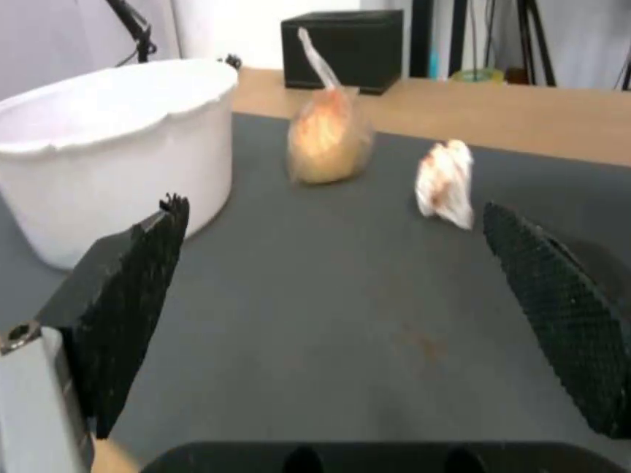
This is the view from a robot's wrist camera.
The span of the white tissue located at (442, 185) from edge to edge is 44 mm.
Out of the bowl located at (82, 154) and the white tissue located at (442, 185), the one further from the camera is the white tissue.
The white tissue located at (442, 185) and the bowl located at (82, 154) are 272 mm apart.
